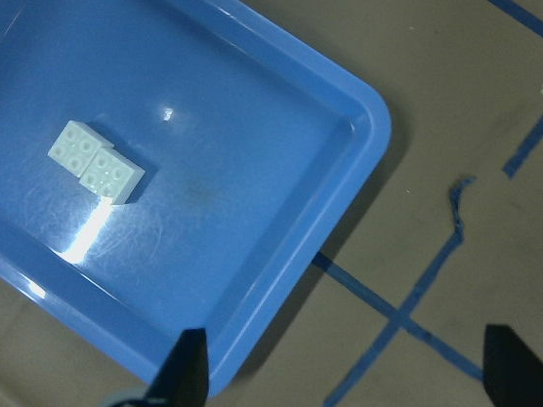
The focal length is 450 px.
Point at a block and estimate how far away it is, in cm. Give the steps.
Location: (78, 142)
Endpoints: (65, 168), (92, 131)
Span in pixels = sqrt((92 - 65)**2 + (168 - 131)**2) = 46 px
True span ~ 3.5 cm
Depth = focal length * true span / span in pixels = 450 * 3.5 / 46 = 34.2 cm
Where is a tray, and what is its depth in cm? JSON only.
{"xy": [256, 139], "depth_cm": 35.3}
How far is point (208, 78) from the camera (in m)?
0.357
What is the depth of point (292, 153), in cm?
35.1
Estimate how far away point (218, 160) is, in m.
0.356
